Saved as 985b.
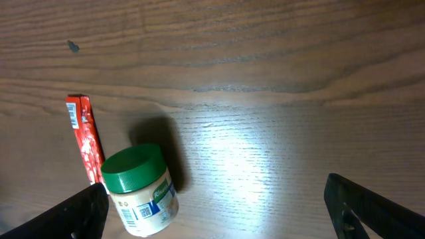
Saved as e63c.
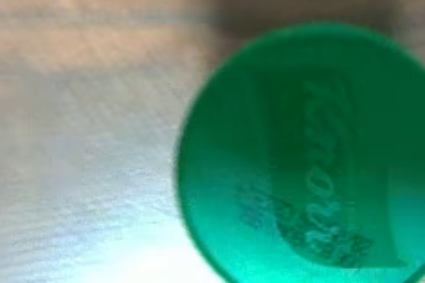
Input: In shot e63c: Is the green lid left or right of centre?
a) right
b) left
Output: a
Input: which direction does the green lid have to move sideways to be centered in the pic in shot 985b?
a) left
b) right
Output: b
